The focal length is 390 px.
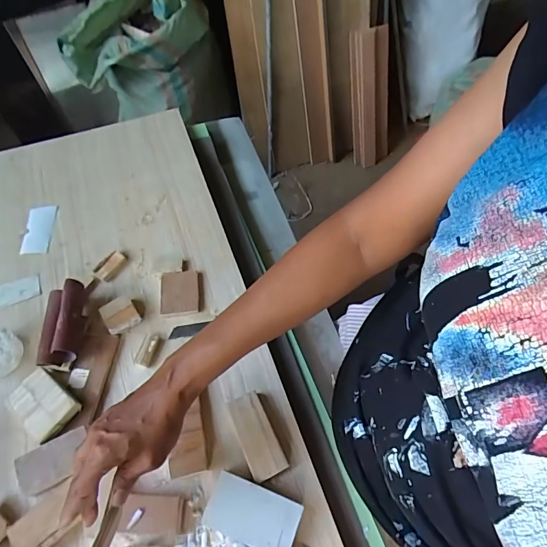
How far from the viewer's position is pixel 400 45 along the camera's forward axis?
178.5 centimetres

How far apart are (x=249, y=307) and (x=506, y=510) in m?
0.226

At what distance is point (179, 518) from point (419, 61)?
1955mm

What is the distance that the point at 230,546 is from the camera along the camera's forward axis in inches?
15.50

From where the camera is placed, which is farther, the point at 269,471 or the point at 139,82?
the point at 139,82

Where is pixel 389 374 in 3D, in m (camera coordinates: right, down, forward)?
(0.089, 0.077, 0.302)

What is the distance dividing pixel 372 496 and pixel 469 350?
0.212 meters

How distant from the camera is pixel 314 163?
169.6 cm

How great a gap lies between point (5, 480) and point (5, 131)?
188.8 centimetres

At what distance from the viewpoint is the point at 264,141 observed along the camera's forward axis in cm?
163.4

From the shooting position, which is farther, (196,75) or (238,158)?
(196,75)

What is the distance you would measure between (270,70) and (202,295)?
1.164 m

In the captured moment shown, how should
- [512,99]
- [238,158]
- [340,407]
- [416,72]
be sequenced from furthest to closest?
[416,72], [238,158], [340,407], [512,99]

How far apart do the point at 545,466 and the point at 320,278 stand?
0.693 feet

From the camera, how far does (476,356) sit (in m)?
0.197

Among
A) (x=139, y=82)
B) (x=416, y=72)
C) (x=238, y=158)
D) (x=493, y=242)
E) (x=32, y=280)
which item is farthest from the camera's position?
(x=416, y=72)

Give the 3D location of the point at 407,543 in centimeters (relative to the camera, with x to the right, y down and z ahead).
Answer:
(10.7, 21.6, 31.5)

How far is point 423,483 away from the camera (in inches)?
10.24

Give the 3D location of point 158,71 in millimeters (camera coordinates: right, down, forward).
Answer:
(-359, -631, 1229)

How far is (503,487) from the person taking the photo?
17.8 centimetres

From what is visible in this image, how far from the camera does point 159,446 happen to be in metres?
0.324

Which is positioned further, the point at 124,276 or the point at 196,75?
the point at 196,75

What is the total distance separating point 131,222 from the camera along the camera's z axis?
609 mm
